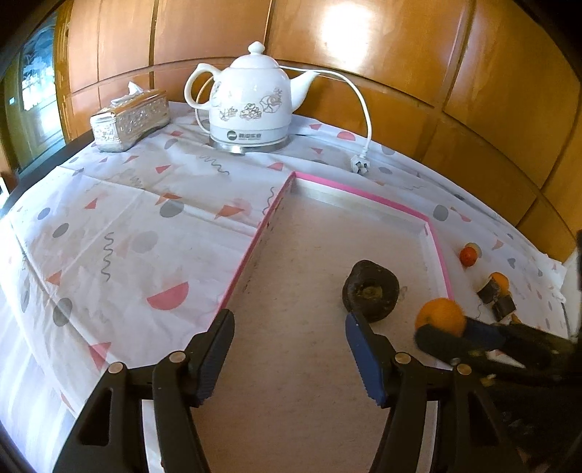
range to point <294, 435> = 10.8 centimeters
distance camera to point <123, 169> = 28.1 centimeters
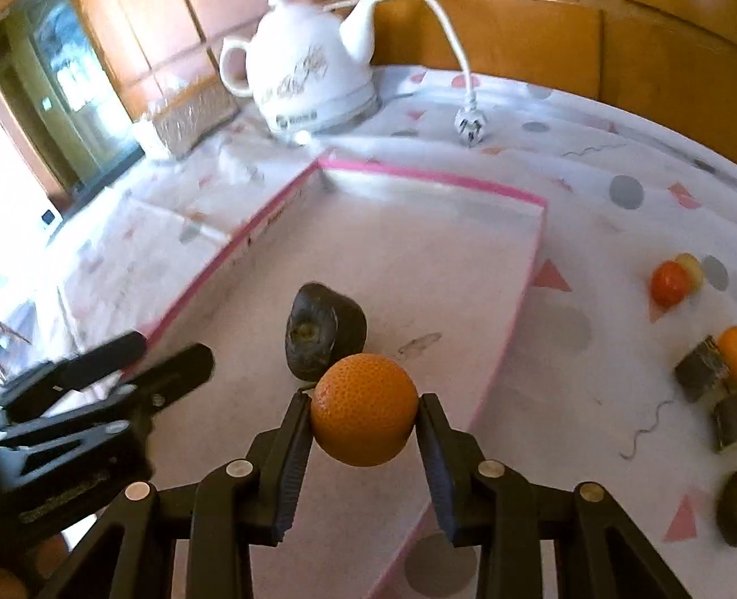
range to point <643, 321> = 16.0 centimeters
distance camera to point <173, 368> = 12.3 centimeters
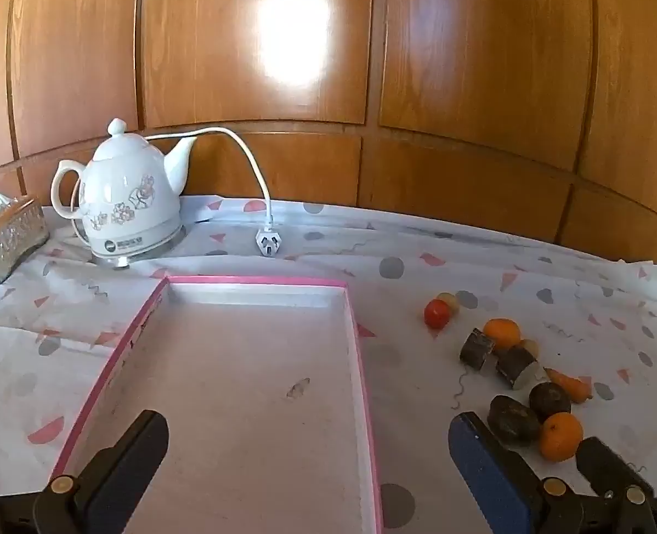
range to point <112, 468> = 6.1 centimeters
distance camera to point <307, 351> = 27.3 centimeters
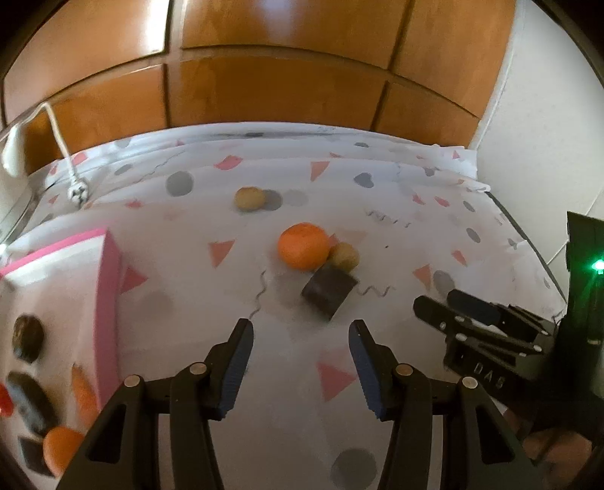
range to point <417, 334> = 16.5 centimeters
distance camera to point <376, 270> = 20.3 centimeters
